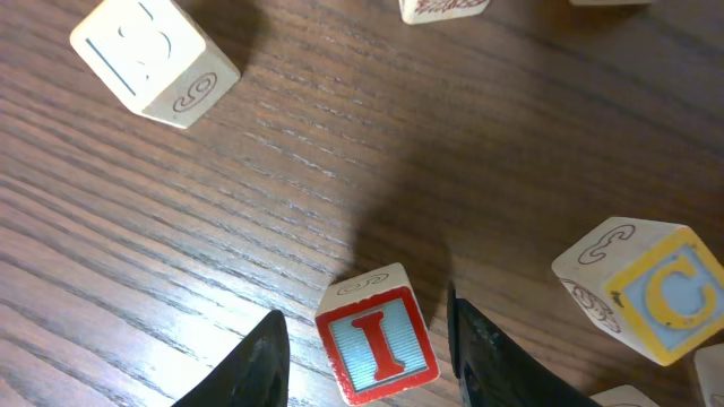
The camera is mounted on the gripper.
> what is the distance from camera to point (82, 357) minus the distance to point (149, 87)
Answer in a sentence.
The camera's distance to point (82, 357) is greater than its distance to point (149, 87) by 0.035 meters.
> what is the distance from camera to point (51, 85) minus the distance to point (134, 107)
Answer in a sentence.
The camera's distance to point (51, 85) is greater than its distance to point (134, 107) by 0.030 meters.
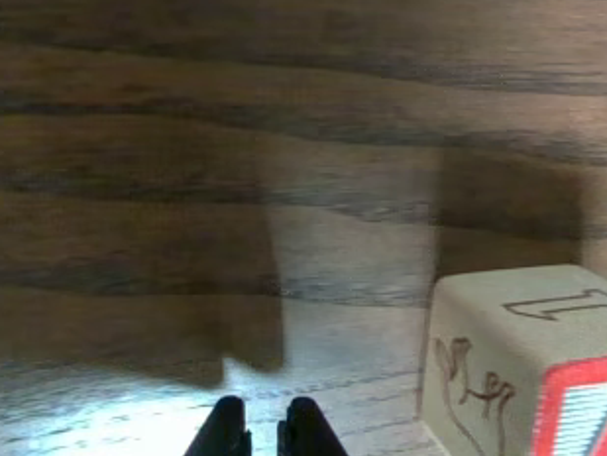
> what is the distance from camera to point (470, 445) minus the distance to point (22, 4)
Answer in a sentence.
The camera's distance to point (470, 445) is greater than its distance to point (22, 4) by 0.020 meters.
